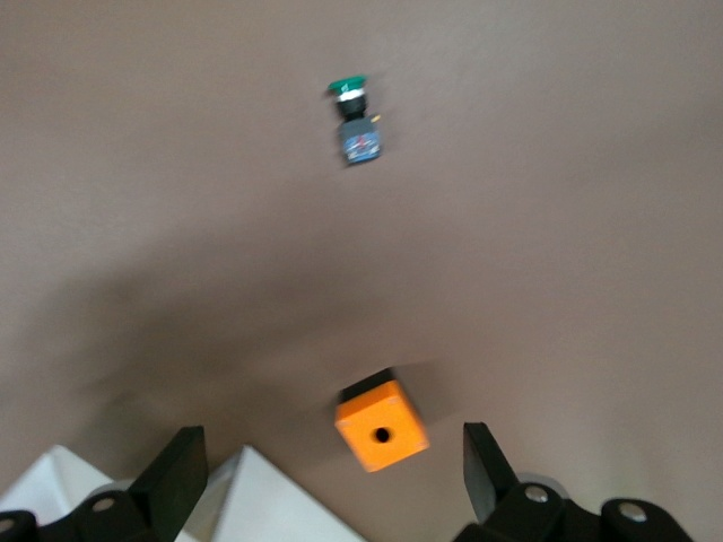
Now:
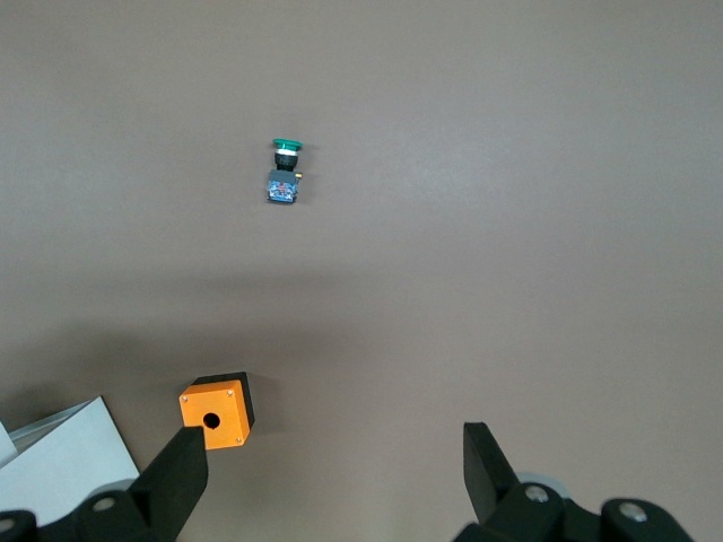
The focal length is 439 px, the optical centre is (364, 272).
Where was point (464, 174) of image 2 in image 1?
[583, 31]
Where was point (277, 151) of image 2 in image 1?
[339, 99]
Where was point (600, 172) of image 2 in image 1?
out of view
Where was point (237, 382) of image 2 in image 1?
[391, 384]
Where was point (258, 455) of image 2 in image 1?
[434, 445]
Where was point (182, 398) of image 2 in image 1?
[340, 423]
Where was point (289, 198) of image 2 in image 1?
[374, 151]
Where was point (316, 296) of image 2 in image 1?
[443, 255]
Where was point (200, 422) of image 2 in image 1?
[372, 441]
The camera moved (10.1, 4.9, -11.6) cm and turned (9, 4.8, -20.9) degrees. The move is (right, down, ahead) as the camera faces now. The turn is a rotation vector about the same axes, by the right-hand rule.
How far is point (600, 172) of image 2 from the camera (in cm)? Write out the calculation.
In image 1: out of view, so can't triangulate
Depth by eye ≈ 58.2 cm
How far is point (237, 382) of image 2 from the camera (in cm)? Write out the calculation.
In image 1: (391, 384)
Lens distortion: small
Corrected for the turn = (391, 384) rotated by (-9, -4.8, 20.9) degrees = (298, 456)
Parallax in y = 456 - 382 = 74 px
Pixels from centre = 456 - 272 = 184 px
Depth = (focal length * move down - pixels from centre * move ahead) / parallax = (439 * 4.9 - 184 * (-11.6)) / 74 = (2151.1 - (-2134.4)) / 74 = 4285.5 / 74 = 57.9 cm
